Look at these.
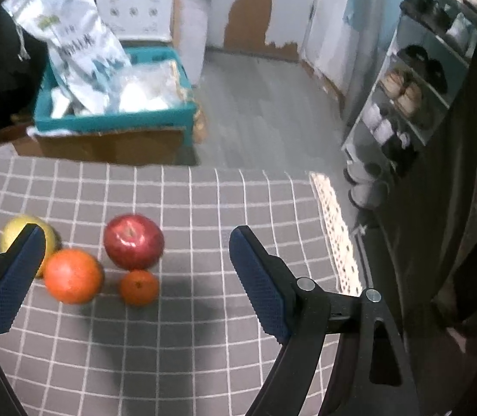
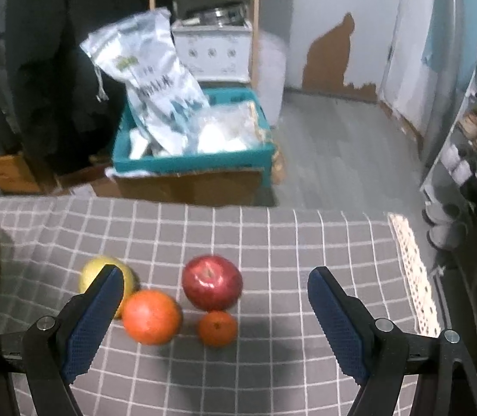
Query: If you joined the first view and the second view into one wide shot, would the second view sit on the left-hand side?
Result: yes
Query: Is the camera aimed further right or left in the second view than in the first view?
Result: left
